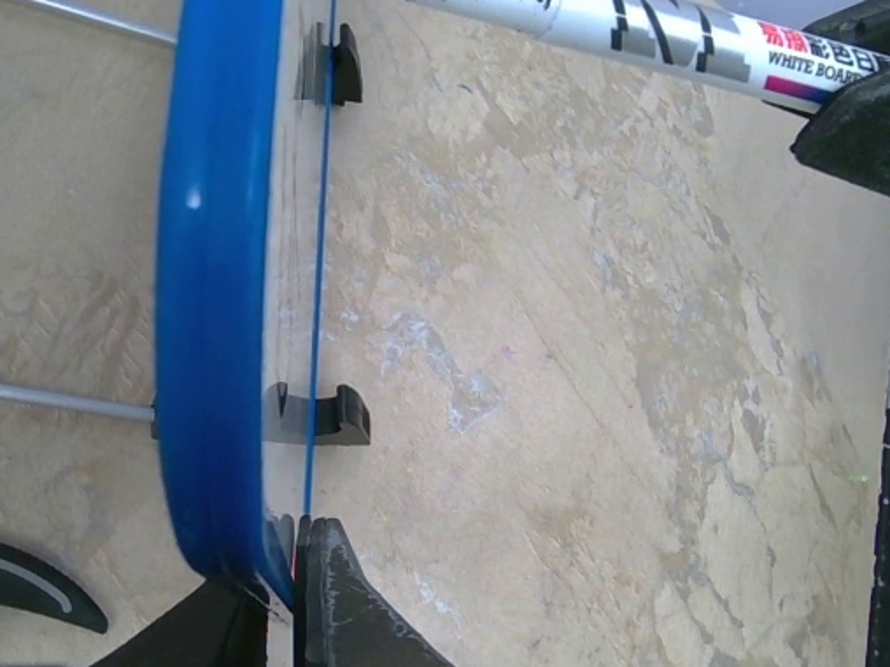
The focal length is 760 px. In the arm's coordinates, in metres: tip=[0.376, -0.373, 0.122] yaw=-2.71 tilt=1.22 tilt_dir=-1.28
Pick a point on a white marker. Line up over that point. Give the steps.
White marker: at (617, 21)
Going straight down, the gripper lands at: (190, 591)
Offset right in the picture ≈ 0.021 m
Offset up in the picture ≈ 0.062 m
Picture right, in the arm's axes = (cos(yaw), sin(yaw)) = (cos(-2.71), sin(-2.71)) = (-0.908, -0.418)
Picture up, in the arm's axes = (-sin(yaw), cos(yaw)) = (0.418, -0.908)
Move = offset right × picture right + offset up × picture up = 0.021 × (-0.908, -0.418) + 0.062 × (0.418, -0.908) = (0.007, -0.065) m
Target = tip + move = (0.376, -0.373) + (0.007, -0.065) = (0.383, -0.438) m
Length of the move = √(0.007² + (-0.065)²) = 0.065 m
Lined up already (within 0.02 m)? 0.065 ≥ 0.02, so no
